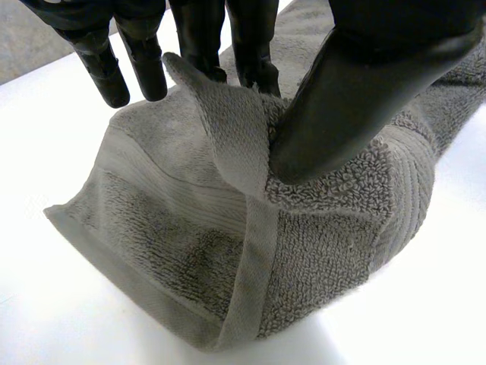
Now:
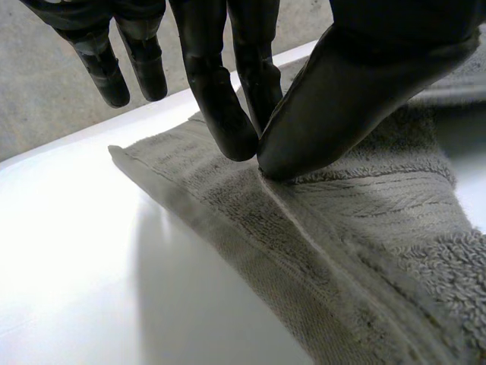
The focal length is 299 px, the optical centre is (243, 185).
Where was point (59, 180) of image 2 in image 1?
[2, 155]
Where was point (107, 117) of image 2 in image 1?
[30, 68]
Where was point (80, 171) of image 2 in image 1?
[21, 145]
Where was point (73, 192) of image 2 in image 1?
[22, 171]
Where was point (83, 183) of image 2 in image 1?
[30, 161]
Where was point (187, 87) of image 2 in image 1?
[116, 32]
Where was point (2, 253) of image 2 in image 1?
out of view
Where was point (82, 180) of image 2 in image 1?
[28, 157]
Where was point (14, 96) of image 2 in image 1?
out of view
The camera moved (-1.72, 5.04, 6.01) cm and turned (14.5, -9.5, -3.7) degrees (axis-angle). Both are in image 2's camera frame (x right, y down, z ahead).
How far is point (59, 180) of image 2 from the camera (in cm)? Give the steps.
Same point in image 1: (2, 155)
Lens distortion: small
With the camera's turn undone = (2, 155) rotated by (-14.5, 9.5, 3.7) degrees = (74, 218)
Shift in y = 218 - 180 = 38 px
Pixels from centre = 218 - 185 = 33 px
Depth = (focal length * move down - pixels from centre * move ahead) / shift = (299 * 5.04 - 33 * 6.01) / 38 = (1506.96 - 198.33) / 38 = 1308.63 / 38 = 34.4 cm
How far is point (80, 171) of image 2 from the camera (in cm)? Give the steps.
Same point in image 1: (21, 145)
Lens distortion: small
With the camera's turn undone = (21, 145) rotated by (-14.5, 9.5, 3.7) degrees = (92, 210)
Shift in y = 210 - 171 = 39 px
Pixels from centre = 210 - 185 = 25 px
Depth = (focal length * move down - pixels from centre * move ahead) / shift = (299 * 5.04 - 25 * 6.01) / 39 = (1506.96 - 150.25) / 39 = 1356.71 / 39 = 34.8 cm
